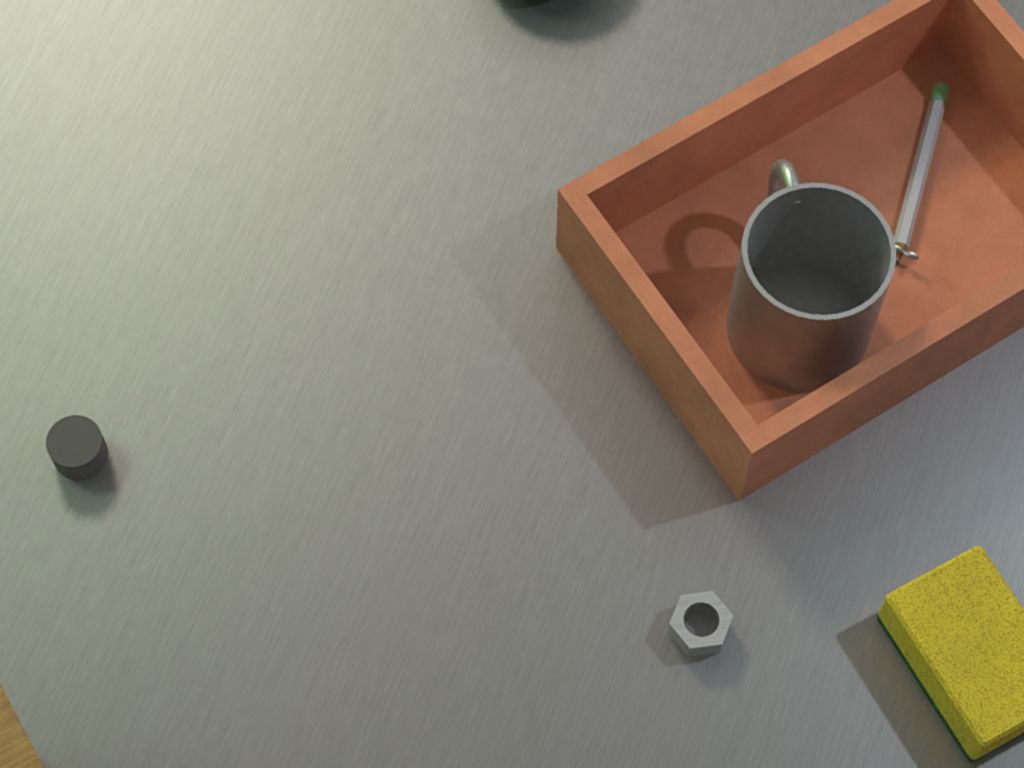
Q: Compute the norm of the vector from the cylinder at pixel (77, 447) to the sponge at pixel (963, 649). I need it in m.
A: 0.52
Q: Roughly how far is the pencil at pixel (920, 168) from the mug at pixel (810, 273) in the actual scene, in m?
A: 0.10
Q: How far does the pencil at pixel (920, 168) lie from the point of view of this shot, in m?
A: 1.35
